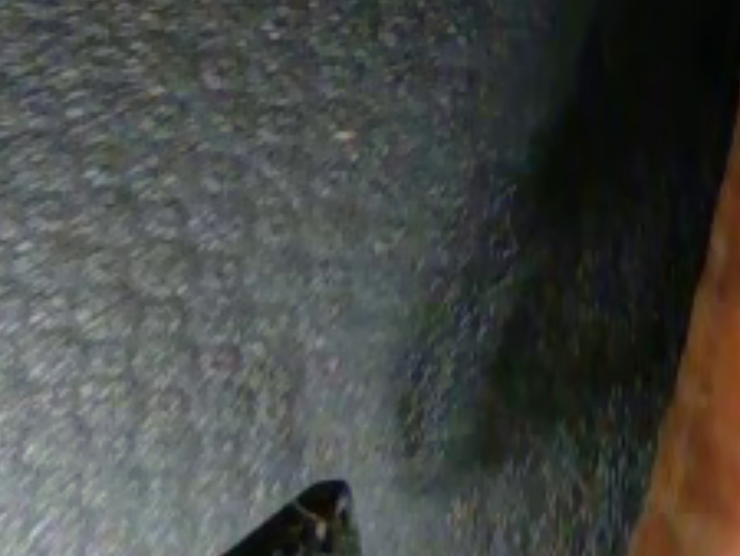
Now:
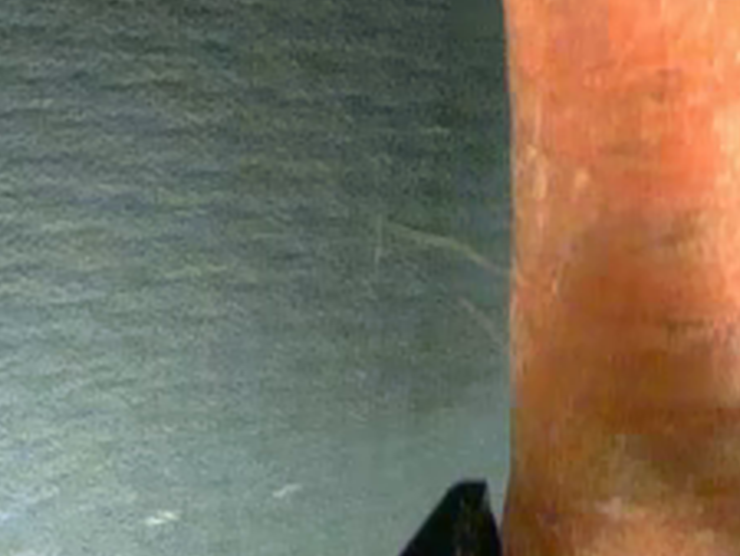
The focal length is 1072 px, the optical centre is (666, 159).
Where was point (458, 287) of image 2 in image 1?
[376, 344]
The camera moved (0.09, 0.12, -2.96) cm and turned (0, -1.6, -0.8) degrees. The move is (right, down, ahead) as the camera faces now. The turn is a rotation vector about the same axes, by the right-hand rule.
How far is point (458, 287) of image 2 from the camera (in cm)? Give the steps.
Same point in image 1: (376, 344)
Lens distortion: small
Corrected for the turn = (376, 344) rotated by (0, 1.6, 0.8) degrees = (405, 339)
Parallax in x = 405 - 458 = -53 px
Pixels from centre = 405 - 666 = -261 px
Depth = (focal length · move right - pixels from centre · move ahead) / parallax = (1072 · 0.09 - (-261) · (-2.96)) / (-53) = (96.48 - 772.56) / (-53) = -676.08 / (-53) = 12.8 cm
